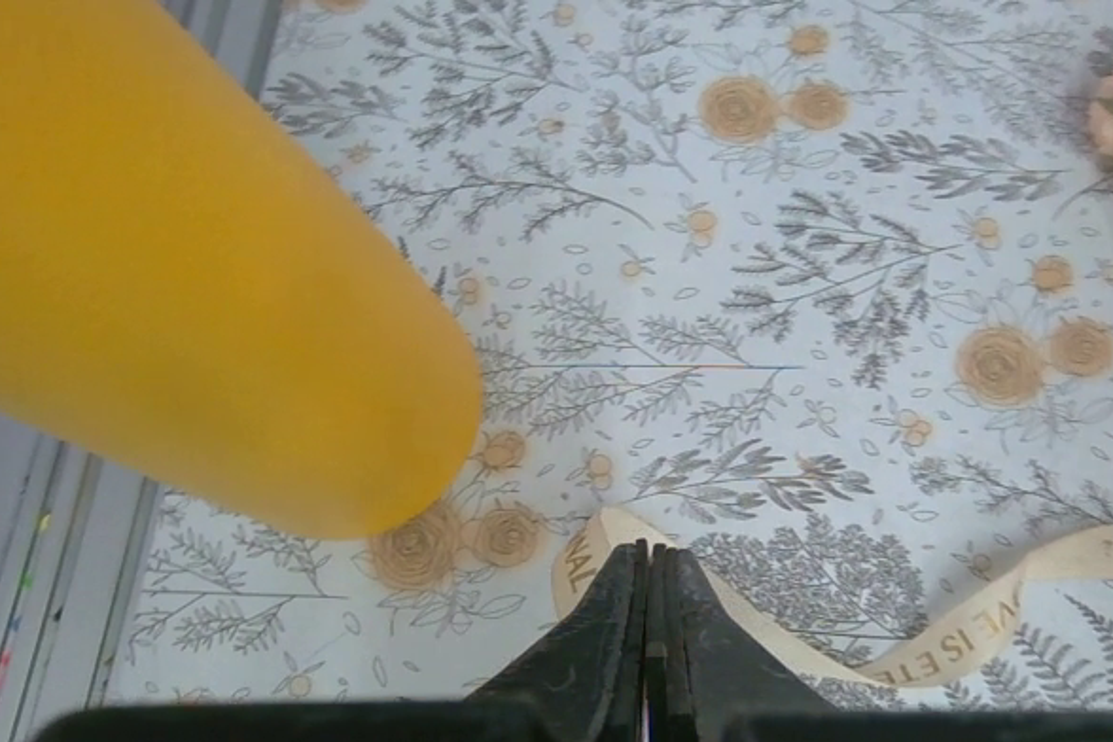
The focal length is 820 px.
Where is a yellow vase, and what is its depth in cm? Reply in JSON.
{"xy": [135, 279], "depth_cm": 16.8}
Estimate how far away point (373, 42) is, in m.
0.423
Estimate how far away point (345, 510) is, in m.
0.311
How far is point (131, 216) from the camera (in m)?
0.160
